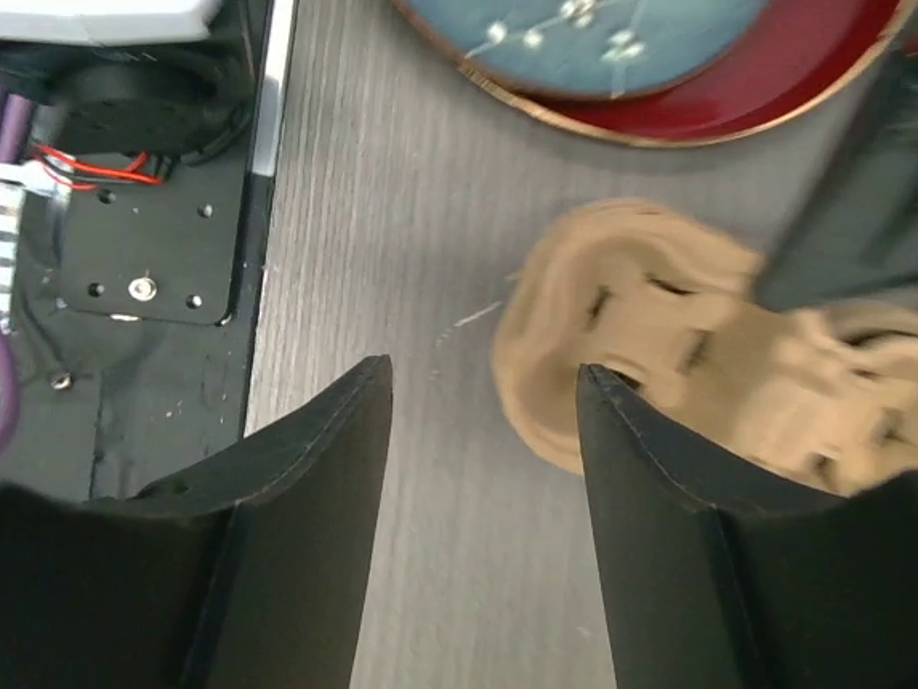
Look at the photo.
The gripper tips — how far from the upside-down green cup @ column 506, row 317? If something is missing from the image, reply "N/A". N/A
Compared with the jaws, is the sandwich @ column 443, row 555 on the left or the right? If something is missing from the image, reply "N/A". N/A
